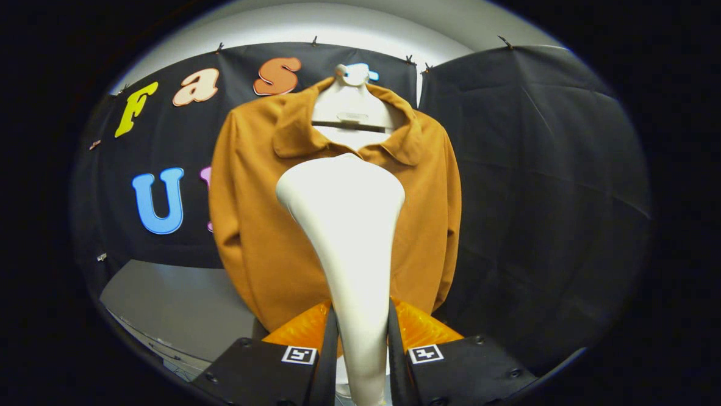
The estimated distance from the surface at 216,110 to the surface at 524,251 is 131.4 centimetres.
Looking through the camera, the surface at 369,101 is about 29.1 centimetres away.
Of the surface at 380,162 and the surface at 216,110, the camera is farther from the surface at 216,110.
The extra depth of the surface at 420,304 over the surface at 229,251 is 9.1 centimetres.
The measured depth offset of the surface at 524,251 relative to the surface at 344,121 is 20.7 centimetres.
